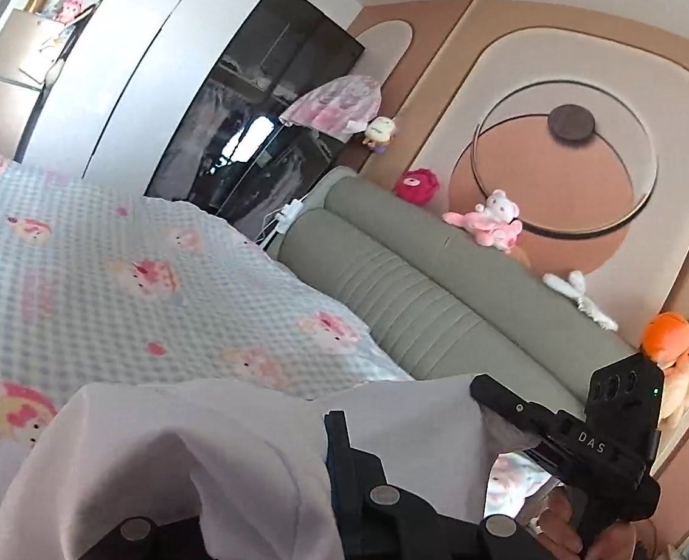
The estimated depth of pixel (340, 106) from the camera is 6.3 feet.
Between pixel (340, 106) and pixel (397, 53), the distance is 1.9 feet.
distance from pixel (534, 163) to pixel (275, 127) is roughly 5.3 feet
The z-distance from the camera to pixel (172, 509) is 0.2 feet.
